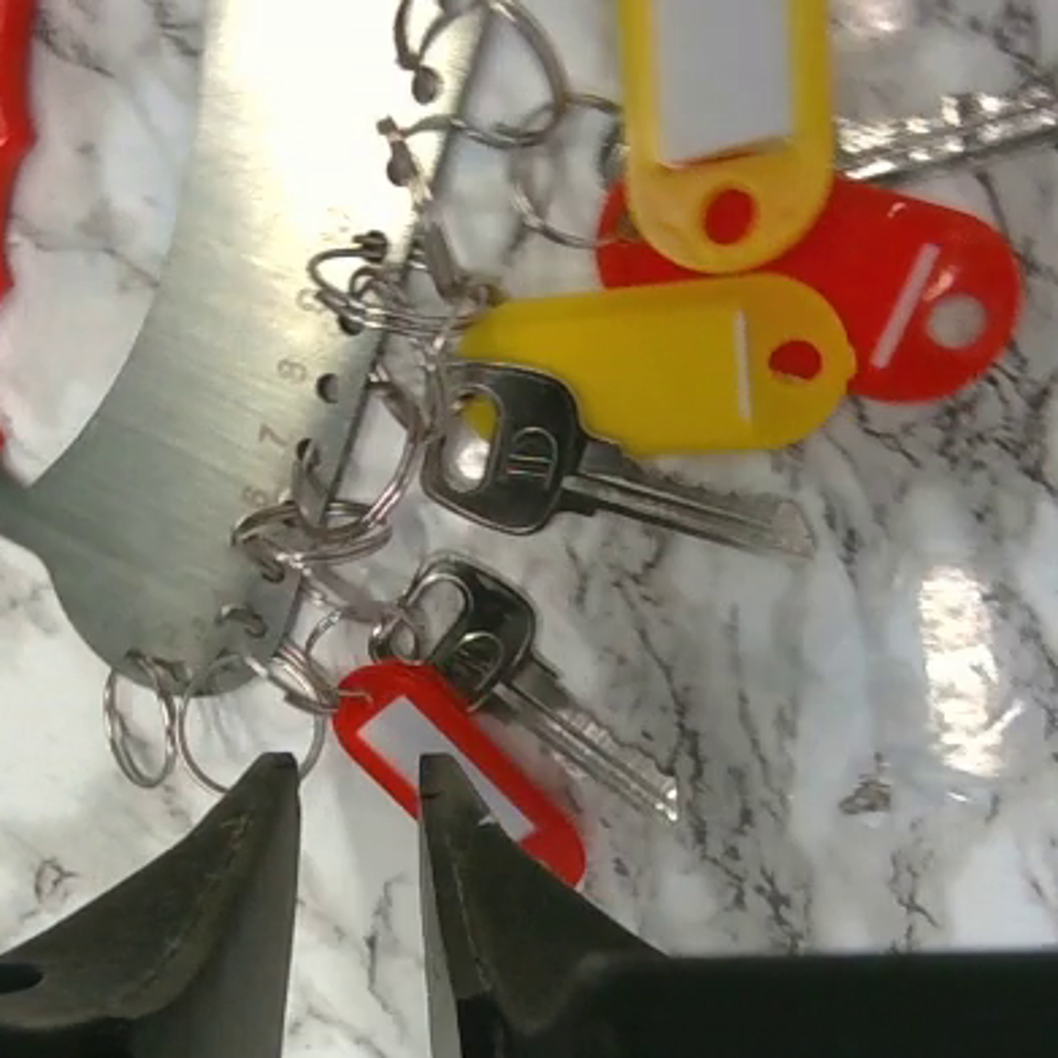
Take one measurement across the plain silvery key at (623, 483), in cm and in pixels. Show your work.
Actual size ~ 4.4 cm
Edges: (490, 442), (813, 543)
Apparent size = sqrt((813 - 490)**2 + (543 - 442)**2) = 338 px
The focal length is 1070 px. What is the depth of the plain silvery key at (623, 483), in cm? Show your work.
Depth = focal length * actual size / apparent size = 1070 * 4.4 / 338 = 13.9 cm
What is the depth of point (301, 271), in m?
0.147
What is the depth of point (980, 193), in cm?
11.8
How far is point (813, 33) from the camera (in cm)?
11.3
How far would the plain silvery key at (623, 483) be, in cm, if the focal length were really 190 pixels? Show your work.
Depth = focal length * actual size / apparent size = 190 * 4.4 / 338 = 2.5 cm
